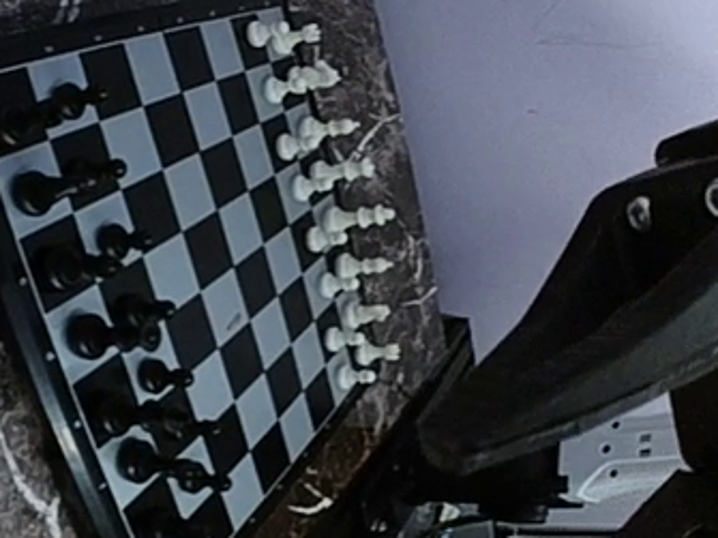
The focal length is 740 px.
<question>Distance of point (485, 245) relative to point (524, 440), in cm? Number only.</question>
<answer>67.6</answer>
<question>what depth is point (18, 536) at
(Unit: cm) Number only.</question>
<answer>26.4</answer>
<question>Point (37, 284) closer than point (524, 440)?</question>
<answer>no</answer>
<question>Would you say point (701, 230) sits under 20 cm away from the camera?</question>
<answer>yes</answer>
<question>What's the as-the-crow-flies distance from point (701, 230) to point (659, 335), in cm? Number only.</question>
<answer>3.6</answer>
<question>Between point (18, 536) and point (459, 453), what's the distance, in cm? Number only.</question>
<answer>23.8</answer>
